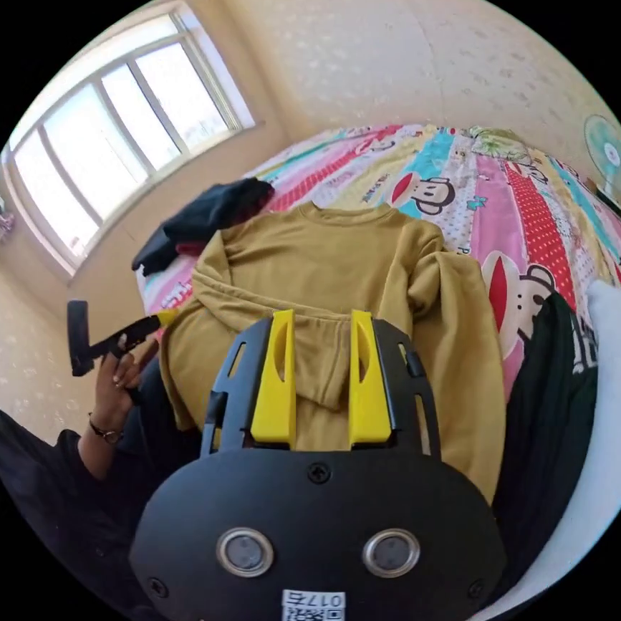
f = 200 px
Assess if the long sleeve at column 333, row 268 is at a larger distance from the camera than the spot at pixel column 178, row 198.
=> no
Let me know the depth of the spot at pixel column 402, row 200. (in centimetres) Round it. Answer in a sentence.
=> From the lens, the spot at pixel column 402, row 200 is about 42 cm away.
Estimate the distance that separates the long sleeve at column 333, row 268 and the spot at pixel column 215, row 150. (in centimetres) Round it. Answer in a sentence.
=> The direct distance between the long sleeve at column 333, row 268 and the spot at pixel column 215, row 150 works out to 167 cm.
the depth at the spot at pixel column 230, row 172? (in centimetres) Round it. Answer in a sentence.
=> From the viewpoint of this photo, the spot at pixel column 230, row 172 is 137 cm away.
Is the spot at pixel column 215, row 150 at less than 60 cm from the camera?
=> no
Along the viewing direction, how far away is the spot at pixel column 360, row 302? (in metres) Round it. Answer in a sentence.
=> Measured from the camera, the spot at pixel column 360, row 302 is 0.29 m away.
